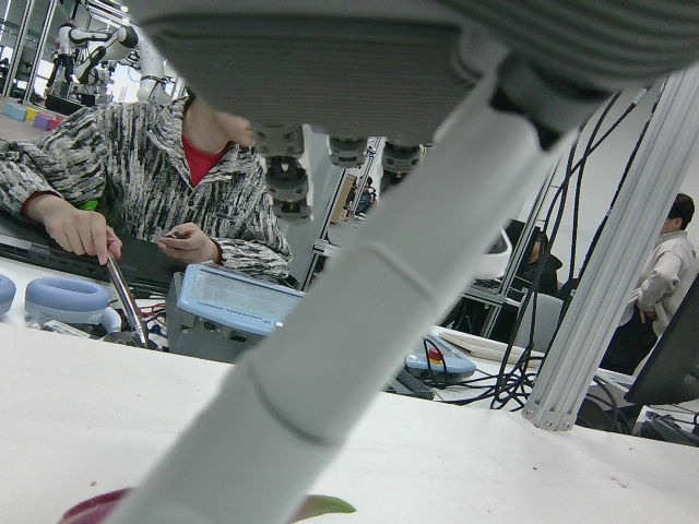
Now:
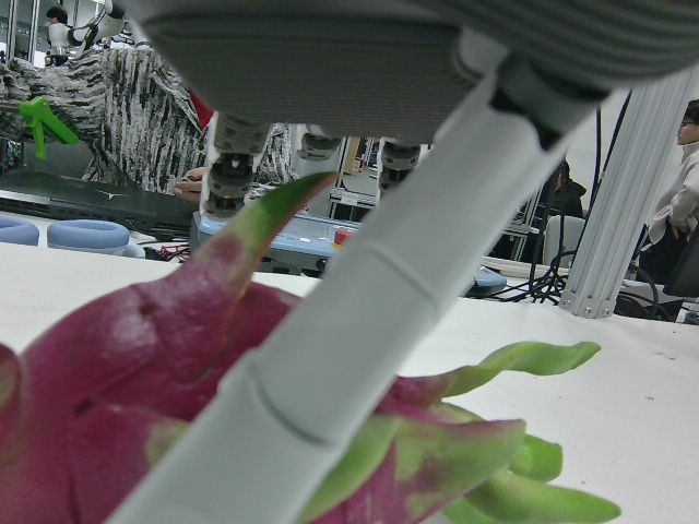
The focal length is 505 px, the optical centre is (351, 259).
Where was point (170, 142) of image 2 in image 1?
[160, 196]
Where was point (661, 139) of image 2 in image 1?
[629, 267]
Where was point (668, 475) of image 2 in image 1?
out of view
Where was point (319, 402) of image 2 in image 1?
moved
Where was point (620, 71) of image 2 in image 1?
on the gripper
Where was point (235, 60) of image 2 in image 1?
on the gripper
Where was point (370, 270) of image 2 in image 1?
moved
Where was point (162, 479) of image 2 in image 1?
on the gripper
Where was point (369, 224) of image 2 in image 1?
on the gripper
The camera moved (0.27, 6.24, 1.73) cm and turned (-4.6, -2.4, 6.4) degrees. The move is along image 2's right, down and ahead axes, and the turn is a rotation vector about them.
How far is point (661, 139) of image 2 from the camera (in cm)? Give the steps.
Match in image 1: (629, 267)
Lens distortion: small
Without the rotation = (629, 267) rotated by (4.6, 2.4, -6.4) degrees = (655, 193)
Shift in y = 193 - 139 = 54 px
Pixels from centre = 193 - 259 = -66 px
Depth = (focal length × move down - pixels from centre × move ahead) / shift = (505 × 6.24 - (-66) × 1.73) / 54 = (3151.2 - (-114.18)) / 54 = 3265.38 / 54 = 60.5 cm
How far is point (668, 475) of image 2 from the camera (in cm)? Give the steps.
Match in image 1: out of view, so can't triangulate
Depth by eye ≈ 30.5 cm
